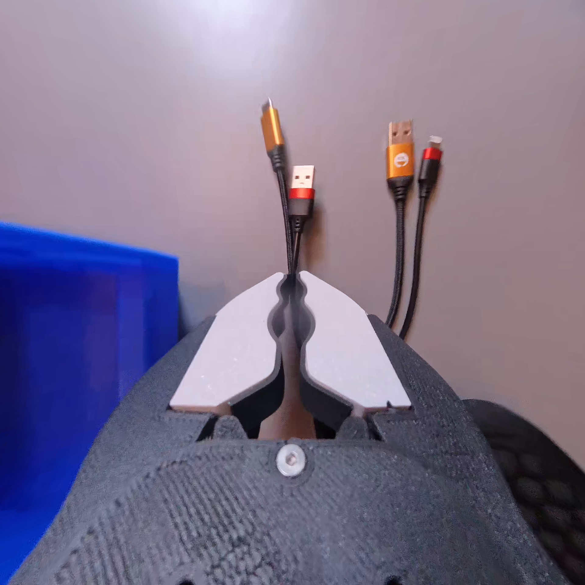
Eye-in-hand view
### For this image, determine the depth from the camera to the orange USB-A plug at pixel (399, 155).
About 136 millimeters from the camera.

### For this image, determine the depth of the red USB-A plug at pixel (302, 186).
About 135 millimeters from the camera.

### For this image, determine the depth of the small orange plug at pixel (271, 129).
About 135 millimeters from the camera.

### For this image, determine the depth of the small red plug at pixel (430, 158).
About 135 millimeters from the camera.

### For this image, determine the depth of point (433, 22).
About 134 millimeters from the camera.

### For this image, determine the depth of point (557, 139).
About 135 millimeters from the camera.

